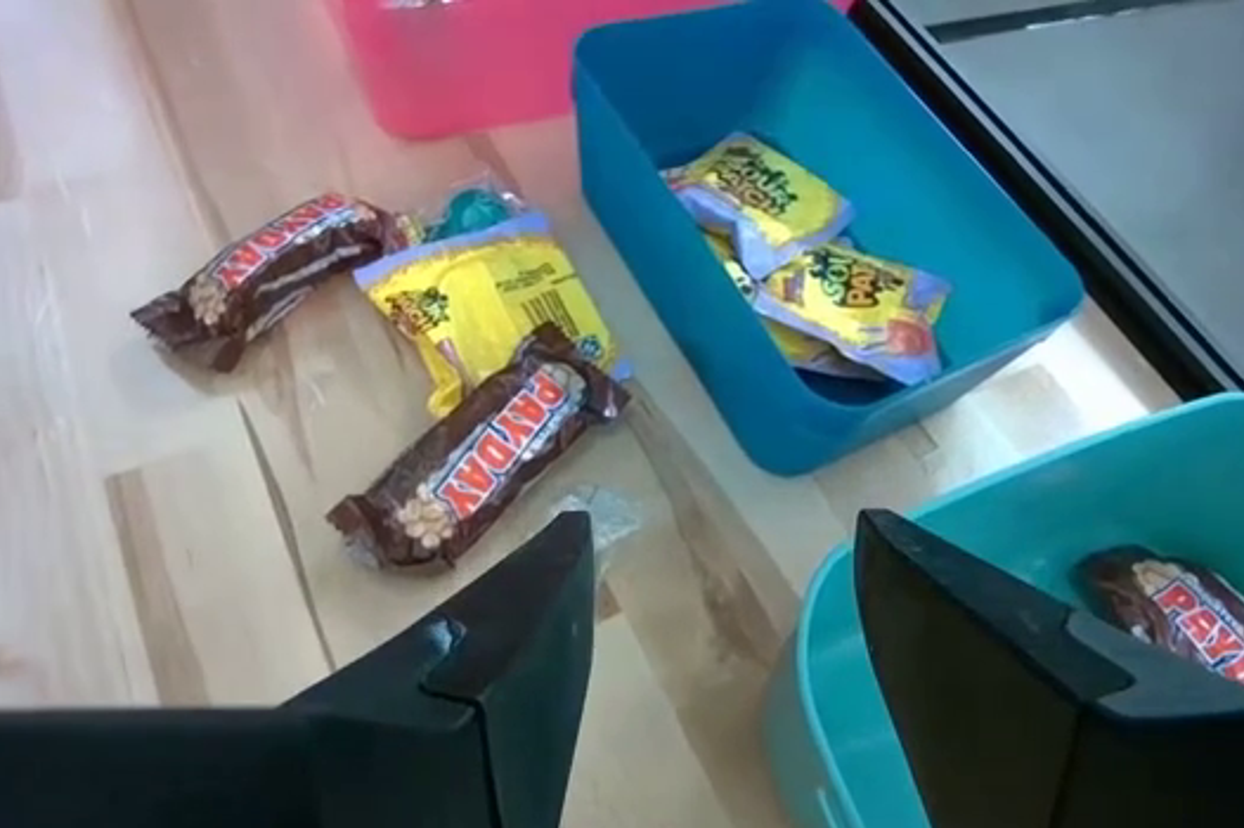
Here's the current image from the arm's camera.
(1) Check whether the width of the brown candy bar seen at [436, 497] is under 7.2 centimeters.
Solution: yes
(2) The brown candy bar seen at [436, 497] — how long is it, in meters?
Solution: 0.100
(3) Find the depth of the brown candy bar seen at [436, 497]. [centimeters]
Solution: 23.9
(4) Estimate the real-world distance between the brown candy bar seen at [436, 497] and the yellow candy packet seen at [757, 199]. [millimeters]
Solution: 187
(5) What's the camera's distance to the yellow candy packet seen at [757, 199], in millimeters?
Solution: 333
